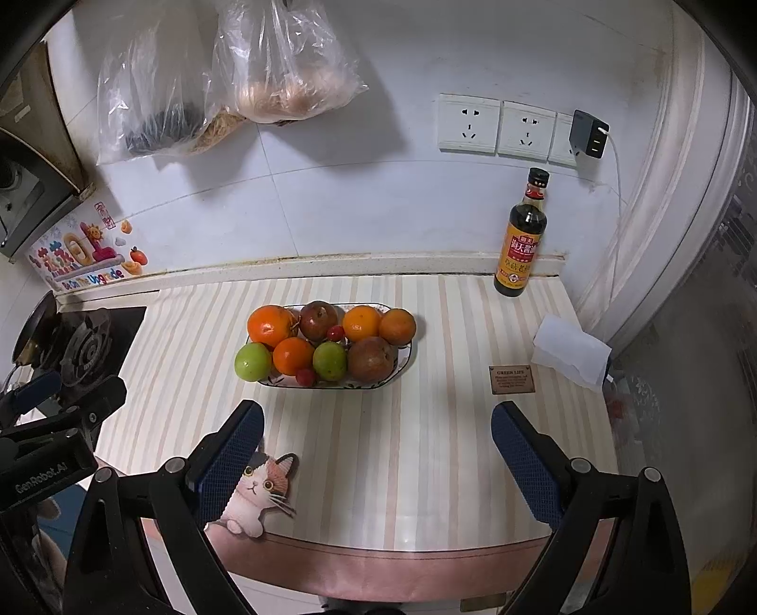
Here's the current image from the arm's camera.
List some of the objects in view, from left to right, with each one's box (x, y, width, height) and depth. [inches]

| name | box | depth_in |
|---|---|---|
| small red fruit | [130, 246, 18, 20] | 21.0 |
| green apple | [234, 343, 39, 39] | 15.3 |
| orange fruit | [247, 305, 50, 45] | 16.5 |
| white oval plate | [259, 302, 154, 88] | 16.9 |
| orange fruit | [273, 337, 42, 39] | 15.9 |
| small red fruit | [296, 368, 21, 19] | 15.5 |
| green apple | [313, 341, 34, 41] | 15.8 |
| small red fruit | [326, 325, 19, 18] | 17.0 |
| orange fruit | [342, 305, 39, 37] | 17.1 |
| orange fruit | [379, 308, 38, 38] | 16.1 |
| white wall socket | [437, 94, 65, 60] | 12.7 |
| soy sauce bottle | [494, 167, 55, 130] | 15.2 |
| white wall socket | [497, 102, 59, 59] | 12.4 |
| white paper towel | [532, 315, 79, 77] | 16.3 |
| white wall socket | [548, 113, 32, 54] | 12.9 |
| black charger adapter | [569, 110, 40, 48] | 10.0 |

